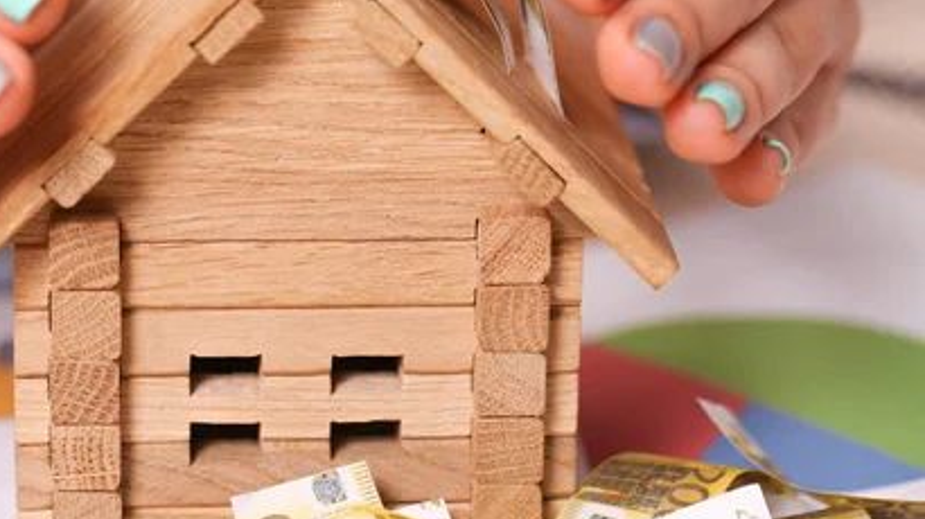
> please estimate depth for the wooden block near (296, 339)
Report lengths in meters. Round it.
0.50 metres
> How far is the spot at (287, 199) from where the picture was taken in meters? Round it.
0.49 metres
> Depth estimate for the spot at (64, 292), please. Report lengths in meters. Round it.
0.49 metres
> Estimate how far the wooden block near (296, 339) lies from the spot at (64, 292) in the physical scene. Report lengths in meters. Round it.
0.04 metres
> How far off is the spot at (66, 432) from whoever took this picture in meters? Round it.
0.50 metres
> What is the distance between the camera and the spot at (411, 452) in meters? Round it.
0.51 metres
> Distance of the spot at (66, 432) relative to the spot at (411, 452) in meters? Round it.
0.07 metres
